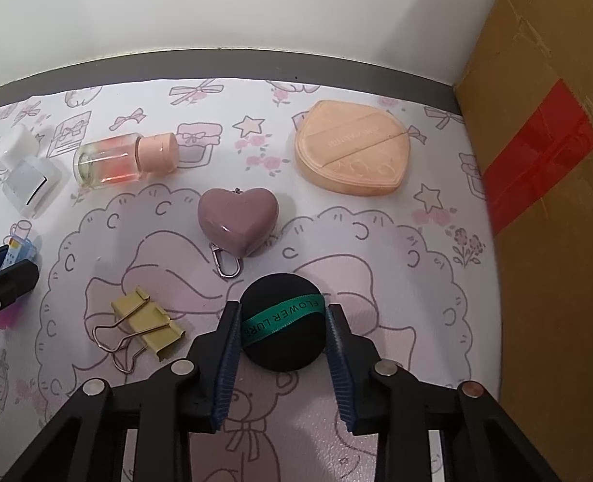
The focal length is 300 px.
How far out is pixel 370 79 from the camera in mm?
198

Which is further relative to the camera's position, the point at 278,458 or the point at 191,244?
the point at 191,244

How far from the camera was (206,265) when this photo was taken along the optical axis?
13.5cm

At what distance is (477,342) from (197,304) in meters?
0.140

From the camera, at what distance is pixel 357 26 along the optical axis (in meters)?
0.180

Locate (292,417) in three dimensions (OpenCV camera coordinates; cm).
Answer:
(-0.1, 7.5, 11.0)

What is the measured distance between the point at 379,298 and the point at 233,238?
0.071 metres

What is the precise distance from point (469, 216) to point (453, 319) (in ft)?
0.209

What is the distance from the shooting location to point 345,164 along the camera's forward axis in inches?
5.60

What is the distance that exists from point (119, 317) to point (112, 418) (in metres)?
0.074

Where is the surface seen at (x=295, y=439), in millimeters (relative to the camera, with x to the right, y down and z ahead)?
(1, 84, 106)

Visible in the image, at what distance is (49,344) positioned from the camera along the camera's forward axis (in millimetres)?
110

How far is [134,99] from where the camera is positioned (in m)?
0.180

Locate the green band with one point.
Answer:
[280, 317]

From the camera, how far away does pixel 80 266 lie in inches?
5.07

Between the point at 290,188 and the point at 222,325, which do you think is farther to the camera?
the point at 290,188

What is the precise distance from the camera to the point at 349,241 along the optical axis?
5.67 inches

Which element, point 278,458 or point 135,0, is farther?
point 135,0

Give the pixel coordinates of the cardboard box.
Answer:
(569, 221)
